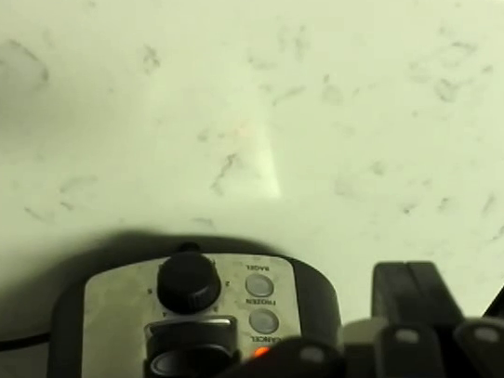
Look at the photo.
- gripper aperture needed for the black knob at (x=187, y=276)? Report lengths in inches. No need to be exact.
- 1 inch
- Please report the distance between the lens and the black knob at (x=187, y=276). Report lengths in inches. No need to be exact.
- 12 inches
